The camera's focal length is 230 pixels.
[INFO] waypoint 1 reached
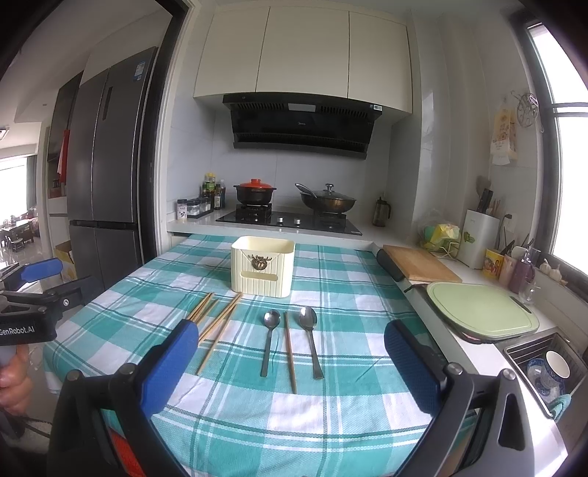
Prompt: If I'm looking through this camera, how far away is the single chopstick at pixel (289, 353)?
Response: 15.5 inches

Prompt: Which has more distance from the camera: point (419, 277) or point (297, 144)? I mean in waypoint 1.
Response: point (297, 144)

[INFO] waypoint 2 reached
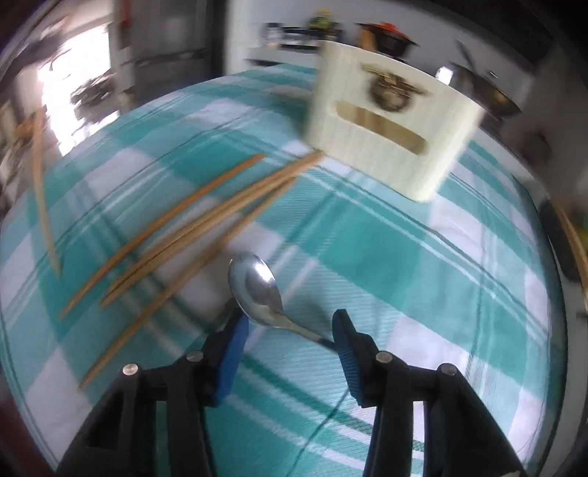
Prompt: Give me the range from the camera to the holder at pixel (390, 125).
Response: 6.5 inches

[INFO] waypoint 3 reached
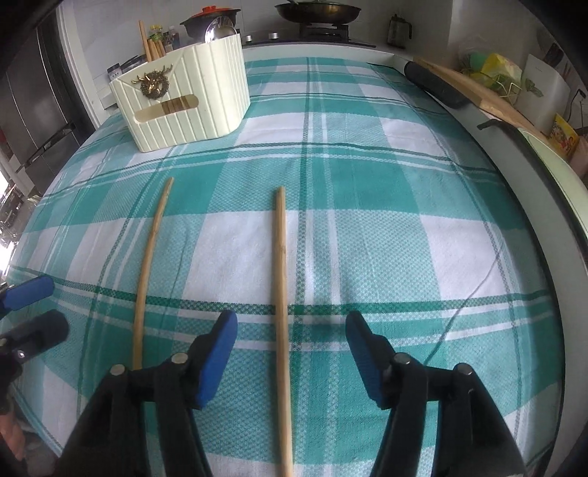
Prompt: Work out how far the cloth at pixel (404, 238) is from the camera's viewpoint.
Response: 6.1 inches

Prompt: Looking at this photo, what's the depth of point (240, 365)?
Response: 4.6 inches

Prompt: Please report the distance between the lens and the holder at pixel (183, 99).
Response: 7.4 inches

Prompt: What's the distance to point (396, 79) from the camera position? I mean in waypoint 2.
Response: 5.1 inches

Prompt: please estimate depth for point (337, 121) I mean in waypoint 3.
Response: 9.7 inches

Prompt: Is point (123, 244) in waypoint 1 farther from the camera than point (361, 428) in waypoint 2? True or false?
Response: true

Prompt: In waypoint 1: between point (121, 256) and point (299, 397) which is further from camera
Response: point (121, 256)

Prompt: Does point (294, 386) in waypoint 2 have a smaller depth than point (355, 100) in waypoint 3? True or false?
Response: true

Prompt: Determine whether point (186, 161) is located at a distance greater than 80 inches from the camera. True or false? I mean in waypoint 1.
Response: false

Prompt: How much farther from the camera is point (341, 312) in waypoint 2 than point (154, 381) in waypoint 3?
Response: 1.9 inches

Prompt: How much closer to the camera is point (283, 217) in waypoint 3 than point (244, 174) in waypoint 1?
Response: 52.6 inches

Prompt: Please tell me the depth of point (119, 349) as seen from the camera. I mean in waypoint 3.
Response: 4.7 inches

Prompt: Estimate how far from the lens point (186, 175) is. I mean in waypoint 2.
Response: 7.3 inches

